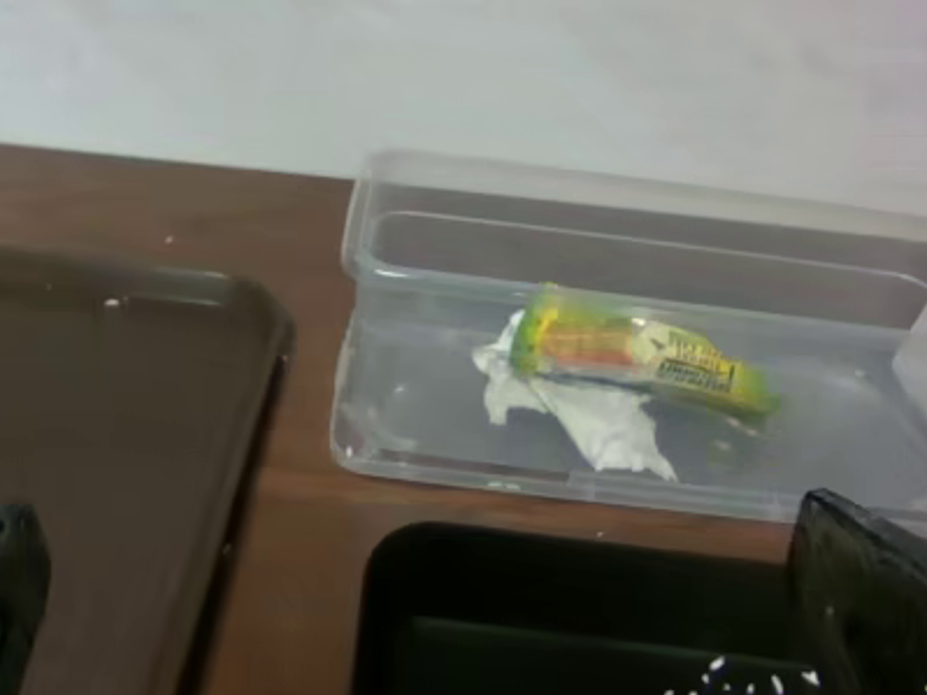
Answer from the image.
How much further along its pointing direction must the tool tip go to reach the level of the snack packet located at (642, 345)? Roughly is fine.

0.24 m

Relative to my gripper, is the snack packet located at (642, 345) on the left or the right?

right

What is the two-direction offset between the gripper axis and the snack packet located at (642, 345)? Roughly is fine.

0.11 m right, then 0.10 m down

